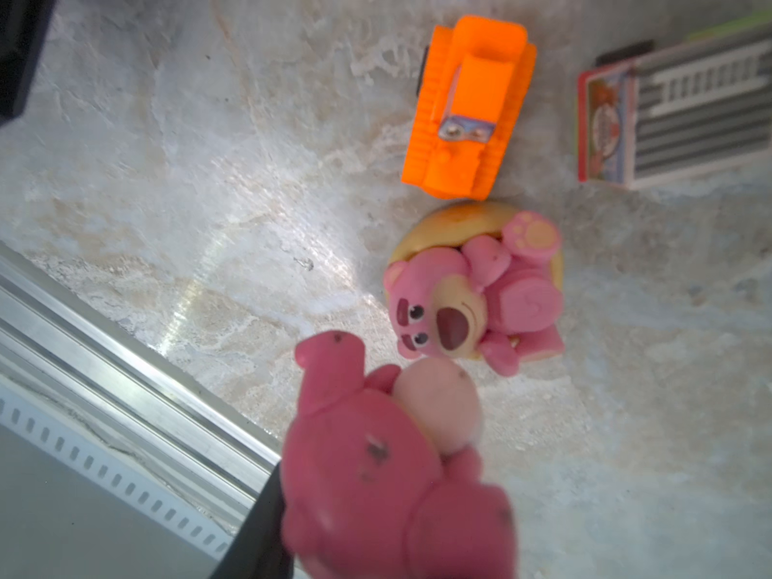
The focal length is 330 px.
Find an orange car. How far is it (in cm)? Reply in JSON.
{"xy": [452, 95], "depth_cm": 8.1}
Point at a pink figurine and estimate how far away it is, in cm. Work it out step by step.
Location: (474, 298)
Opposite edges: (399, 340), (551, 279)
Size in pixels = √((551 − 399)² + (340 − 279)²) = 164 px
Real size ≈ 4.8 cm
Distance = focal length × real size ÷ size in pixels = 330 × 4.8 ÷ 164 = 9.7 cm
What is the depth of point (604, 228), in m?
0.116
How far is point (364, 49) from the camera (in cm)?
10.7
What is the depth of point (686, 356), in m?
0.129
